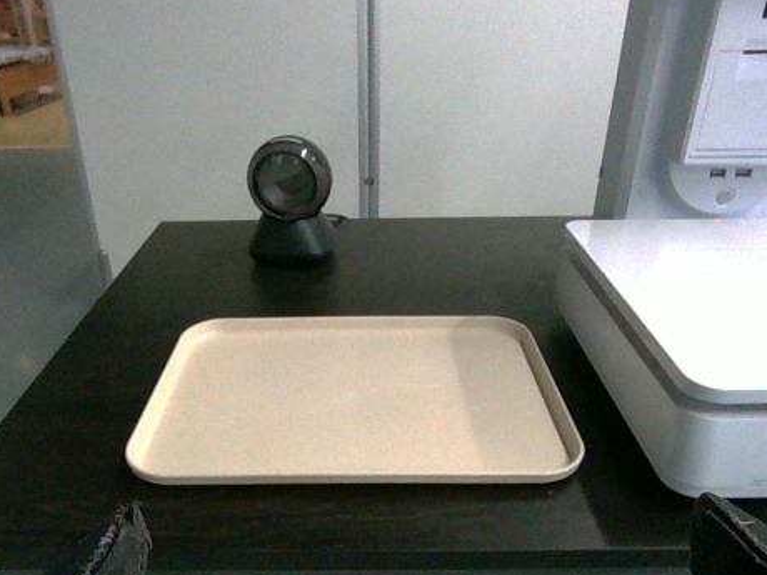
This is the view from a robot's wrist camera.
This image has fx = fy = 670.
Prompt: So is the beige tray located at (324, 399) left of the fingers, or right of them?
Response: Left, I think.

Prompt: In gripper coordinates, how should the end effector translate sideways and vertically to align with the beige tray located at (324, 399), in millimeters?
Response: The gripper should go 32mm left and 211mm down.

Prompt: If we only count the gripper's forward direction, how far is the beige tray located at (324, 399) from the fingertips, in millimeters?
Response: Close to 361mm.

